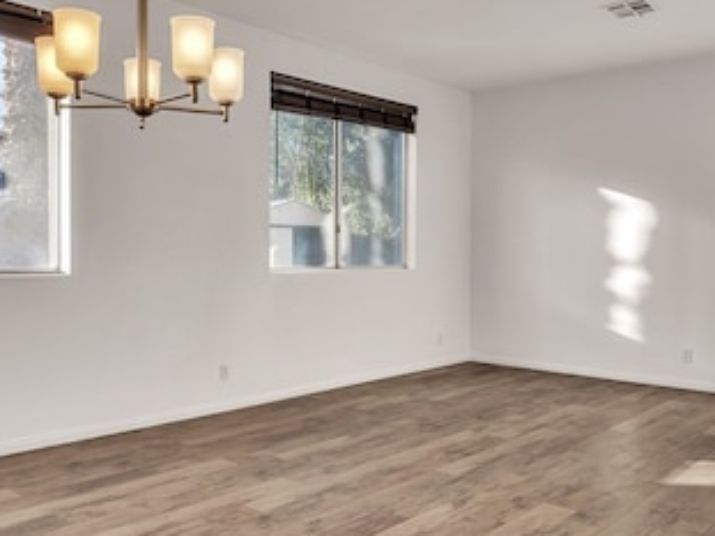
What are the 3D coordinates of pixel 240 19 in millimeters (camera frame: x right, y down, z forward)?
(-804, -1695, 4942)

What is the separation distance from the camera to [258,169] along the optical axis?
5.18m

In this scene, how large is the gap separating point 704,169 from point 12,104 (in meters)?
4.99

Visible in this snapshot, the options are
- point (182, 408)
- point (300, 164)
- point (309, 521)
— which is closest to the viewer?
point (309, 521)

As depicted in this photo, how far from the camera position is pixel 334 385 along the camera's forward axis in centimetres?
580

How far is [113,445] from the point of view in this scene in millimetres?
4080

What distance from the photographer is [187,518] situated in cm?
300

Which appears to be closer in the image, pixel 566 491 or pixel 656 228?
pixel 566 491

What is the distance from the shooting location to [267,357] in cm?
527

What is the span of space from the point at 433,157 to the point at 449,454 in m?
3.50

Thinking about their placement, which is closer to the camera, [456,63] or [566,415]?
[566,415]

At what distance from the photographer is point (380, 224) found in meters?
6.45

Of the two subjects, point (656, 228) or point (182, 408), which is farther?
point (656, 228)

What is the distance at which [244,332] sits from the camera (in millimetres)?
5093

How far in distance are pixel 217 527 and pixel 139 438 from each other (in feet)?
4.92

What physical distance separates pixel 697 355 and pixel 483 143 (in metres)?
2.74

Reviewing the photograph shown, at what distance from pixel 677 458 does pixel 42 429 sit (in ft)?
11.4

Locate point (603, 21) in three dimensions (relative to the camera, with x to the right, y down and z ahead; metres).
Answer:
(1.66, -1.67, 4.94)

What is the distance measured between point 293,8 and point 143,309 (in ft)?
7.07

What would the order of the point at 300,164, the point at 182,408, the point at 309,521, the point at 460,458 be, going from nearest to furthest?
the point at 309,521 < the point at 460,458 < the point at 182,408 < the point at 300,164

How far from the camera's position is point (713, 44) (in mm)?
5463

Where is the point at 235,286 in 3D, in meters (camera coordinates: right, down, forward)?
(-0.85, 0.13, 5.02)

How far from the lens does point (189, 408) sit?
474 cm
